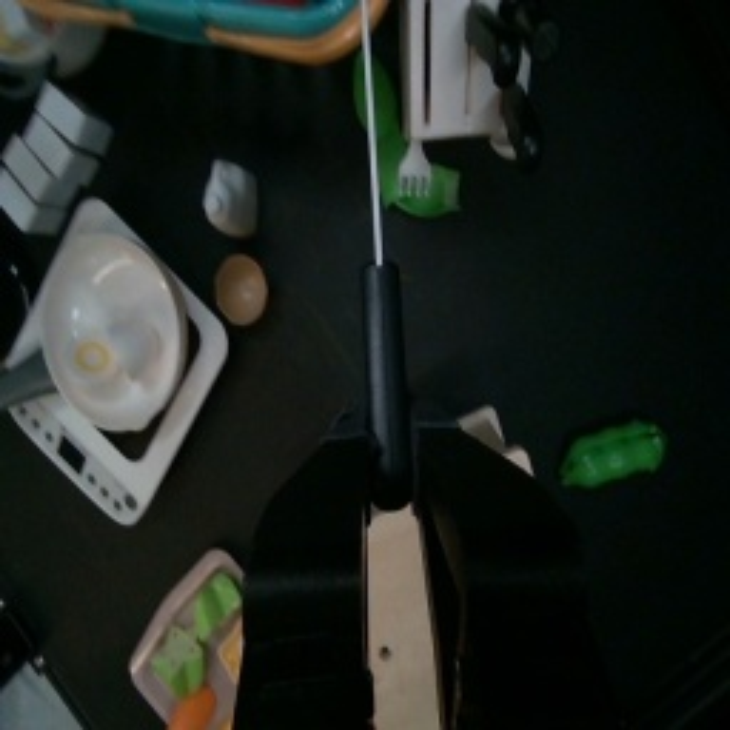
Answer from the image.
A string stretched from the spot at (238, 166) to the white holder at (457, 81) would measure 17.8 centimeters.
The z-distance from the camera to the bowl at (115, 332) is 34.5 centimeters.
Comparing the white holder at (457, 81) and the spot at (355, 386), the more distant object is the spot at (355, 386).
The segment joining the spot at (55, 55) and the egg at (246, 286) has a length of 19.8 centimeters.
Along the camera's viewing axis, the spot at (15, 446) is 43.3 centimeters out.
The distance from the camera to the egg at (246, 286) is 37.4 centimeters.
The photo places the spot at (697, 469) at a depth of 39.0 centimeters.
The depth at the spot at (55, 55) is 34.9 centimeters.
